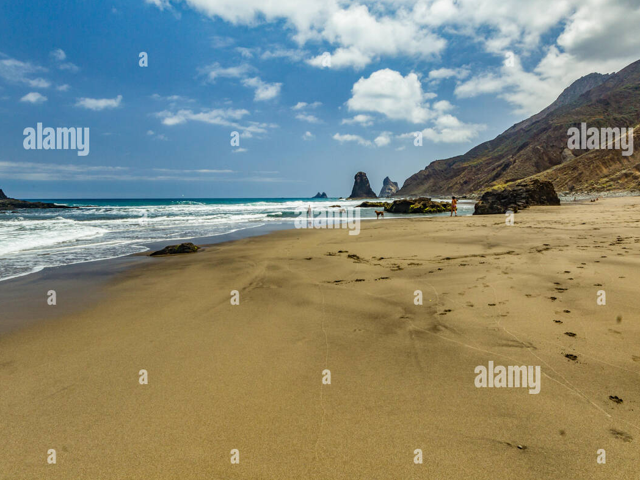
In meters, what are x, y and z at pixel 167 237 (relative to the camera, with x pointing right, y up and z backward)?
(-9.56, 0.10, -20.50)

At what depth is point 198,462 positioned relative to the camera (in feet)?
8.39

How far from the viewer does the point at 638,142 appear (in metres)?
62.5

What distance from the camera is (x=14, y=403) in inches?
138

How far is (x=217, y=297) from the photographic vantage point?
7.33 metres

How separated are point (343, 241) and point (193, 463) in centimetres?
1319

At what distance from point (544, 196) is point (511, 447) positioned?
38.0m

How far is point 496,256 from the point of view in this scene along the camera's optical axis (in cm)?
977

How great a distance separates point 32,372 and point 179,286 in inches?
168

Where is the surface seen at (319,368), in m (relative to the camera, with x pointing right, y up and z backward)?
(0.00, -1.64, -4.04)

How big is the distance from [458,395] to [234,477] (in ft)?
7.55

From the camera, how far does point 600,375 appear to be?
3415 millimetres

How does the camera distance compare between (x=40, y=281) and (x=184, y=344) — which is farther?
(x=40, y=281)

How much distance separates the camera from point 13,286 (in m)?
8.91

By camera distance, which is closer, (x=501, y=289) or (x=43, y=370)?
(x=43, y=370)

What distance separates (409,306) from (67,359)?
215 inches

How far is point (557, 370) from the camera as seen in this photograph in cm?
358

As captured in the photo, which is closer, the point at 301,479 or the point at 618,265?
the point at 301,479

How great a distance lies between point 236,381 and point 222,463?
1.26 metres

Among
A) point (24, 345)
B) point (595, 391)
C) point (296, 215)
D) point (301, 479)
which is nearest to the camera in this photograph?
point (301, 479)

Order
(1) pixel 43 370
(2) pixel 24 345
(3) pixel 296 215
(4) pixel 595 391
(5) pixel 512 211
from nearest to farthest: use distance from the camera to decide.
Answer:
(4) pixel 595 391, (1) pixel 43 370, (2) pixel 24 345, (5) pixel 512 211, (3) pixel 296 215

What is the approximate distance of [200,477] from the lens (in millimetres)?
2440

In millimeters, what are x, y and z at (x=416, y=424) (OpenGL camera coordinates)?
(889, -1692, -2876)
